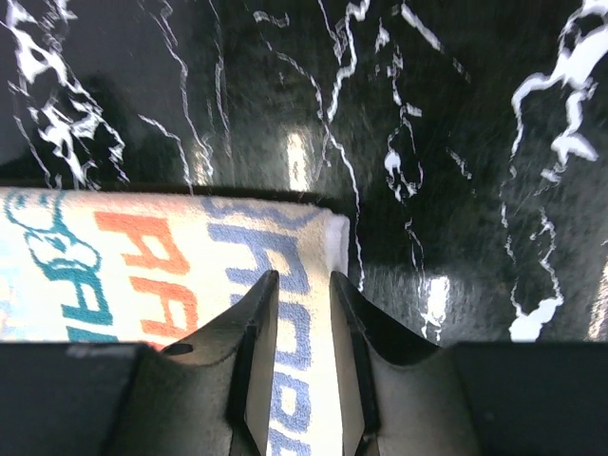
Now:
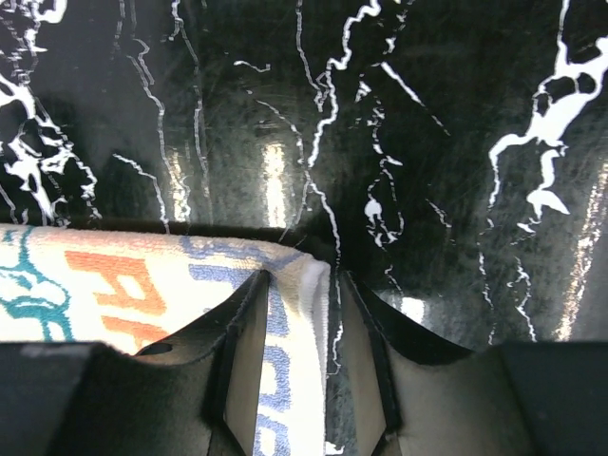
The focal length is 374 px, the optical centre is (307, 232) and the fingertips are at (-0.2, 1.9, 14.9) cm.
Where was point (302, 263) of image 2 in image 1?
[323, 219]
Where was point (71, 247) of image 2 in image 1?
[100, 208]
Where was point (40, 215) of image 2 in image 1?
[72, 180]
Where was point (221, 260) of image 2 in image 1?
[240, 220]
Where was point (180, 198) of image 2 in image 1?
[203, 157]
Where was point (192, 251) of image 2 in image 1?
[213, 211]
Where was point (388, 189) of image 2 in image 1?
[407, 141]
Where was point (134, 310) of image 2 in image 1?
[160, 270]
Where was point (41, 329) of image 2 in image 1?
[75, 290]
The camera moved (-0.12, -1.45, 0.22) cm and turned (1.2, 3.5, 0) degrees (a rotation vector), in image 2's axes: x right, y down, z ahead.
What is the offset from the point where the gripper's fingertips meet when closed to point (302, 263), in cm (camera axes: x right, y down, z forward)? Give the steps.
Match in image 1: (323, 219)
Lens distortion: small
Without the rotation = (323, 219) rotated by (-1.2, -3.5, 0) degrees = (300, 227)
Disparity in y = 227 − 263 = -36 px
Pixels from centre = 227 − 232 = -5 px
Depth = (focal length × move down − pixels from centre × move ahead) / disparity = (374 × (-1.45) − (-5) × 0.22) / (-36) = (-542.3 − (-1.1)) / (-36) = -541.2 / (-36) = 15.0 cm
Right of the camera = (x − centre x) × depth / focal length = (302 − 307) × 15.0 / 374 = -0.2 cm
Down from the camera = (y − centre y) × depth / focal length = (263 − 232) × 15.0 / 374 = 1.2 cm
Offset = (right, down, depth) − fingertips = (-0.2, 1.2, 15.0) − (-0.2, 1.9, 14.9) = (0.0, -0.7, 0.1) cm
Between the fingers? maybe
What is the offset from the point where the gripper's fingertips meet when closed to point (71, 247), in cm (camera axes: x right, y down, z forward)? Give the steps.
Match in image 1: (100, 208)
Lens distortion: small
Without the rotation = (100, 208) rotated by (-1.2, -3.5, 0) degrees = (69, 215)
Disparity in y = 215 − 247 = -32 px
Pixels from centre = 215 − 232 = -17 px
Depth = (focal length × move down − pixels from centre × move ahead) / disparity = (374 × (-1.45) − (-17) × 0.22) / (-32) = (-542.3 − (-3.74)) / (-32) = -538.56 / (-32) = 16.8 cm
Right of the camera ≈ -10.8 cm
Down from the camera ≈ 0.7 cm
Offset = (right, down, depth) − fingertips = (-10.8, 0.7, 16.8) − (-0.2, 1.9, 14.9) = (-10.6, -1.2, 1.9) cm
Between the fingers? no
